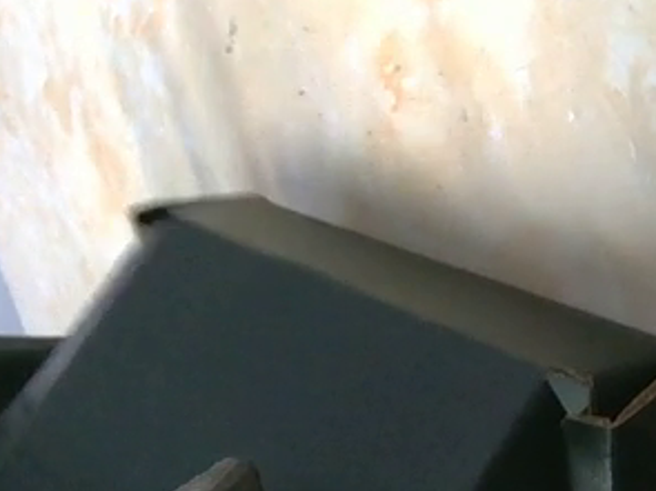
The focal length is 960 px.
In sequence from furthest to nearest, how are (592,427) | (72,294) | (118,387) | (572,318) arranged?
(72,294) → (118,387) → (572,318) → (592,427)

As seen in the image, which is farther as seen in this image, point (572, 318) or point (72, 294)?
point (72, 294)

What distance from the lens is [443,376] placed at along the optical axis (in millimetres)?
146

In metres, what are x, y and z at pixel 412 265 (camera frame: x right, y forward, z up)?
(0.017, 0.189, -0.004)

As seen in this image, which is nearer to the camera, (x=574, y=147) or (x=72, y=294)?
(x=574, y=147)

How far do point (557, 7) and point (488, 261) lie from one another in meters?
0.055

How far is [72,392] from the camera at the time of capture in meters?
0.213

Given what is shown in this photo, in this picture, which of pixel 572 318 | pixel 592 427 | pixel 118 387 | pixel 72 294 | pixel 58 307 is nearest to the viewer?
pixel 592 427

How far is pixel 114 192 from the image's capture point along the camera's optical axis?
1.312ft

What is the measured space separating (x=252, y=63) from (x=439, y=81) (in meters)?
0.080

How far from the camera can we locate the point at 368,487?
146 mm

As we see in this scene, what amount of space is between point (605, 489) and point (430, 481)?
0.086 feet

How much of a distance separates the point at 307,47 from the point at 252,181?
0.060 m

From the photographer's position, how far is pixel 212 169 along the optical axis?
0.298 m

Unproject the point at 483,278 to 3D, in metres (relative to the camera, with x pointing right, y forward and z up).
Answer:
(0.030, 0.182, -0.006)

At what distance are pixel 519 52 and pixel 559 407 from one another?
0.059 metres

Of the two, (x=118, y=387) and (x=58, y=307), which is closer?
(x=118, y=387)

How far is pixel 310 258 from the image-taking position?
0.186m

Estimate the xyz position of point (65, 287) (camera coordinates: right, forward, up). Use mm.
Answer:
(-137, 548, -24)

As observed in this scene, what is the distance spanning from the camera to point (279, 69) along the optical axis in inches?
9.32

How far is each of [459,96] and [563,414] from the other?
0.213 feet

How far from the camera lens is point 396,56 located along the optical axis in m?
0.190

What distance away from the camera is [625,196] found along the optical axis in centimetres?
14.4
